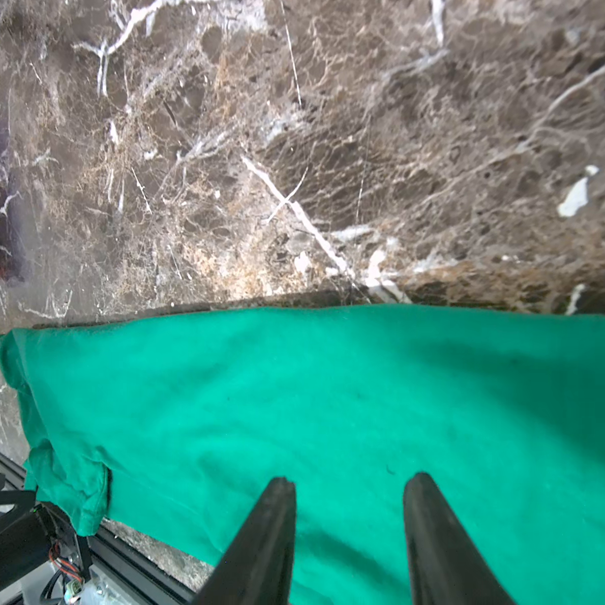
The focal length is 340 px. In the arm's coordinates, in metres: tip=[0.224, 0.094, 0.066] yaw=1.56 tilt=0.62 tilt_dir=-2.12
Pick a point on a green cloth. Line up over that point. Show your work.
Green cloth: pixel (559, 423)
Spot straight below the gripper: (419, 411)
Offset right in the picture ~ 0.048 m
Offset up in the picture ~ 0.010 m (measured in the arm's xy plane; from this camera angle, the point appears below the landing spot)
Picture right, in the arm's axes = (cos(yaw), sin(yaw)) = (cos(1.56), sin(1.56)) = (0.011, 1.000)
Picture up, in the arm's axes = (-sin(yaw), cos(yaw)) = (-1.000, 0.011)
Move = offset right * picture right + offset up * picture up = 0.048 * (0.011, 1.000) + 0.010 * (-1.000, 0.011) = (-0.009, 0.048) m
Goal = tip + move = (0.224, 0.094) + (-0.009, 0.048) = (0.215, 0.142) m
Distance to move = sqrt((-0.009)**2 + 0.048**2) = 0.049 m
Lined up before moving (within 0.02 m)? 0.049 >= 0.02, so no
